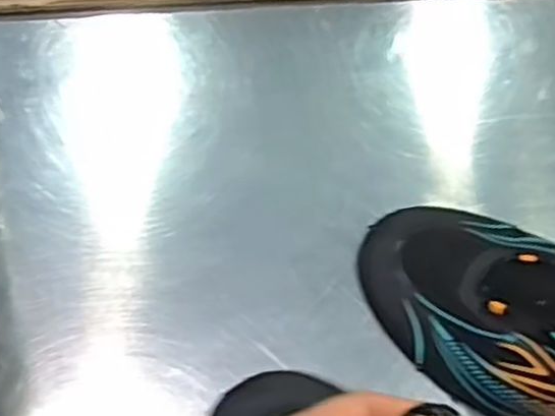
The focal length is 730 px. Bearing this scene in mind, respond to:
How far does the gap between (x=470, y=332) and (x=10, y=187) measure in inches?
12.34

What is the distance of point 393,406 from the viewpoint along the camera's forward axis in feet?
1.05

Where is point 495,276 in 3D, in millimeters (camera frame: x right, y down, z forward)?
(125, 40, 456)

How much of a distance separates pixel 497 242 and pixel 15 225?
31.1 centimetres

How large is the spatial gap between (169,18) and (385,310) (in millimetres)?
284

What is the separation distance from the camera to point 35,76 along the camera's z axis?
1.763 feet

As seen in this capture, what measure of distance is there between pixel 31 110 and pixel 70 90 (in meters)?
0.03

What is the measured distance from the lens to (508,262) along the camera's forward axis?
0.46 metres

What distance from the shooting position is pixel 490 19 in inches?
24.33

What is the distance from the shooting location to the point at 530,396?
427 millimetres

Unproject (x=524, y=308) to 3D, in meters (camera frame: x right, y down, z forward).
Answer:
(0.134, 0.056, 0.434)

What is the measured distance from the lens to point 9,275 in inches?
18.27

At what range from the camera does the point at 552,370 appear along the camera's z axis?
1.361 ft

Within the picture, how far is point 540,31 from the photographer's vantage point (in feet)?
2.05

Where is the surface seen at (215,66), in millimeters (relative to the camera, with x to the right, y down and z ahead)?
(-50, -110, 567)

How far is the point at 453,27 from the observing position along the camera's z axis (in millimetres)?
615
